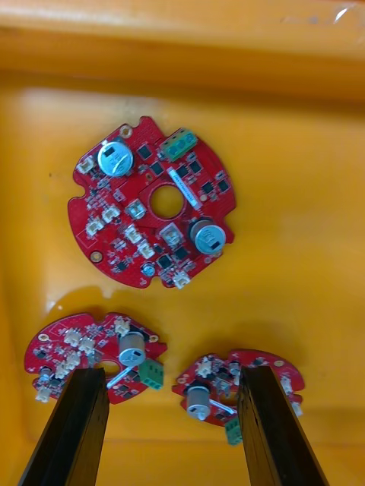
[request] If both were equally far from the lens, would the silver cylindrical component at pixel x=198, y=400 block less of the view behind it than the round red circuit board at pixel x=106, y=225?
[reply] yes
[request] Which one is the better candidate to be covered up by placing the other over it, the silver cylindrical component or the round red circuit board at pixel x=106, y=225?
[reply] the silver cylindrical component
[request] Would the round red circuit board at pixel x=106, y=225 get closer to the centre if the camera's view shifted left?
[reply] yes
[request] Going by the picture, should the round red circuit board at pixel x=106, y=225 be shifted right or left to make it less off-centre?
[reply] right
